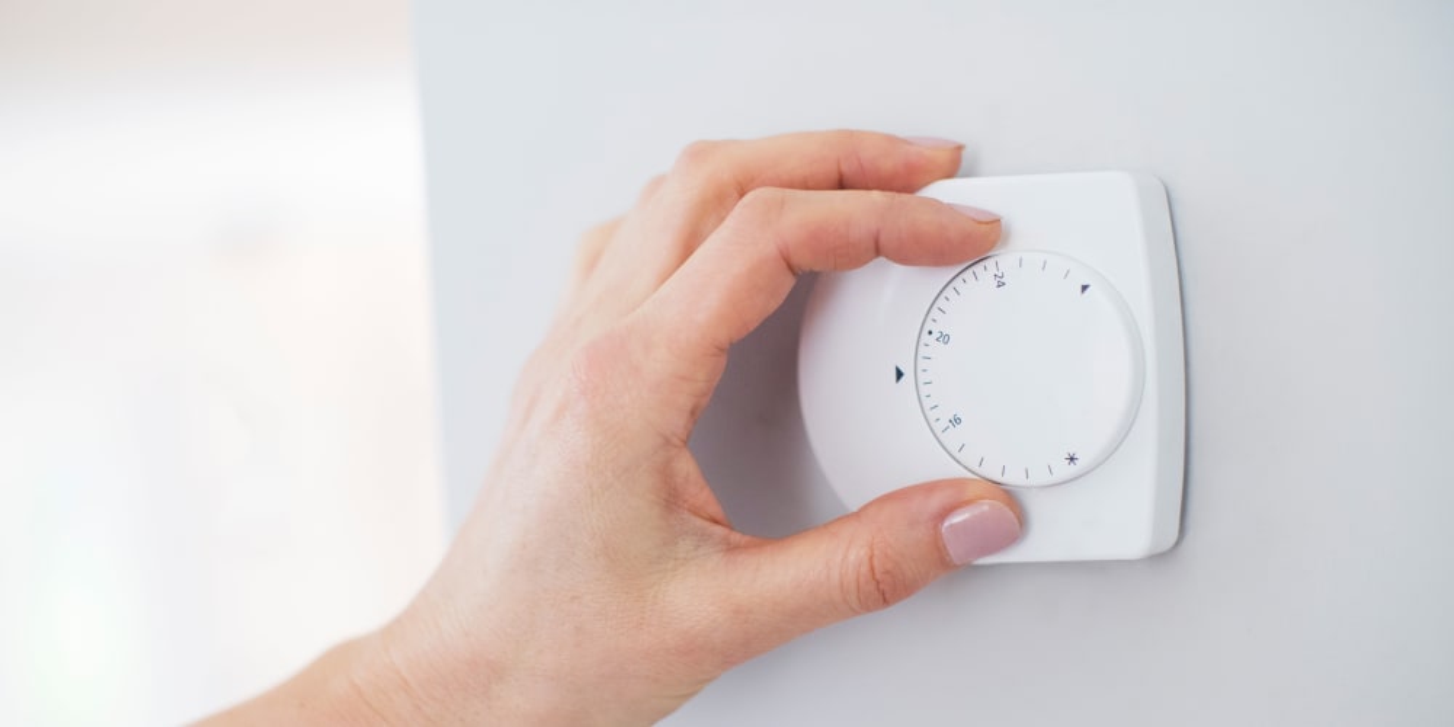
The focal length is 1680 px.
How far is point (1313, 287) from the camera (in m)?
0.342
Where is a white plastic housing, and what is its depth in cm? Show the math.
Pixel: (1017, 367)
Opposite edges: (798, 387), (1179, 352)
Size in the image = sqrt((1179 - 798)^2 + (387 - 352)^2) = 383 px
Actual size: about 8.0 cm
Depth = focal length * actual size / size in the image = 1680 * 8.0 / 383 = 35.1 cm
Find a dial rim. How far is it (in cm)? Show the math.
Pixel: (1098, 416)
Opposite edges: (1017, 250), (1057, 483)
Size in the image = sqrt((1057 - 1017)^2 + (483 - 250)^2) = 236 px
Actual size: about 4.9 cm
Depth = focal length * actual size / size in the image = 1680 * 4.9 / 236 = 34.9 cm
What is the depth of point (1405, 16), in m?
0.332
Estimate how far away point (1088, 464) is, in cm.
34.7
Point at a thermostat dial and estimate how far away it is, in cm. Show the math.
Pixel: (1030, 368)
Opposite edges: (1012, 252), (1044, 484)
Size in the image = sqrt((1044 - 1012)^2 + (484 - 252)^2) = 234 px
Actual size: about 4.9 cm
Depth = focal length * actual size / size in the image = 1680 * 4.9 / 234 = 35.2 cm
